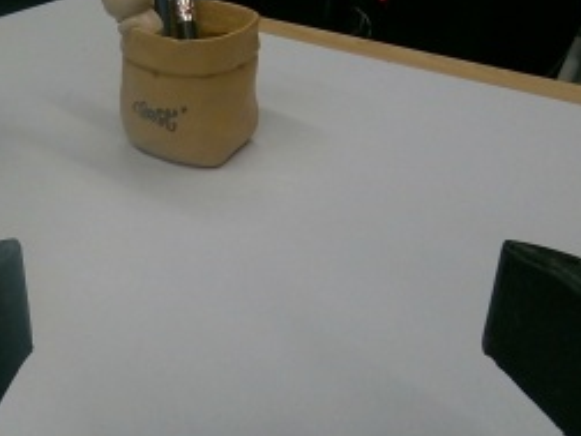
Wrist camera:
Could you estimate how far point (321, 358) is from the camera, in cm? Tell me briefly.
That's 19.5 cm.
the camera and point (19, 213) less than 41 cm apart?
Yes.
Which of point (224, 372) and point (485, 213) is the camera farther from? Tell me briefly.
Point (485, 213) is further away.
